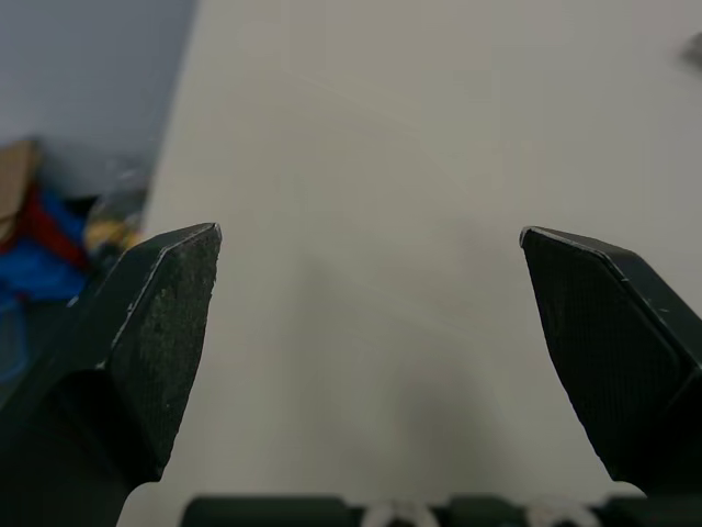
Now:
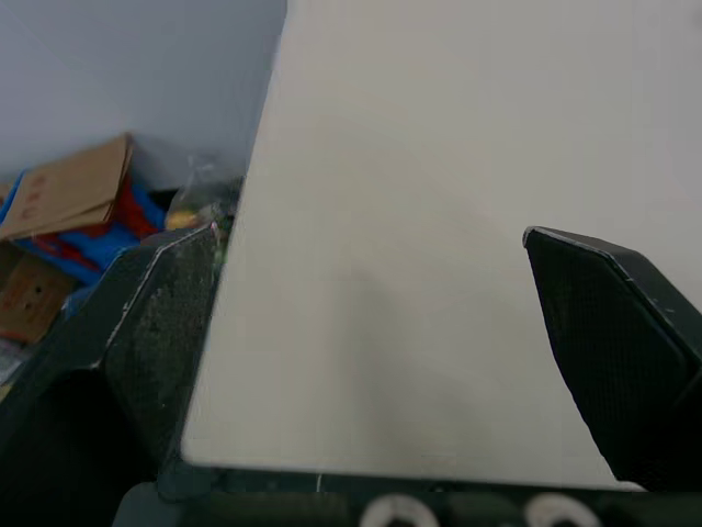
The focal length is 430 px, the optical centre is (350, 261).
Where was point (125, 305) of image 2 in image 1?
on the gripper
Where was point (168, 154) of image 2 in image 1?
[83, 158]
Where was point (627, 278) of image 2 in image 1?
on the gripper
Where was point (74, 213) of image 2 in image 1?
out of view
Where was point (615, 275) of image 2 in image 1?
on the gripper
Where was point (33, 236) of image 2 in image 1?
out of view
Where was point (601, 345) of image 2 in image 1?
on the gripper
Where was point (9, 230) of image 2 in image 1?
out of view
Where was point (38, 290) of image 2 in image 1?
out of view
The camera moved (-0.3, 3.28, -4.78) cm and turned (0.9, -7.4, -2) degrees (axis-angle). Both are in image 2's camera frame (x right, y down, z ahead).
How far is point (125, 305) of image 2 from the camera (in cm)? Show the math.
Match in image 1: it moves with the camera, so can't triangulate
Depth by eye ≈ 5.9 cm
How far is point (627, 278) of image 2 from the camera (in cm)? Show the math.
Match in image 1: it moves with the camera, so can't triangulate
Depth by eye ≈ 6.6 cm
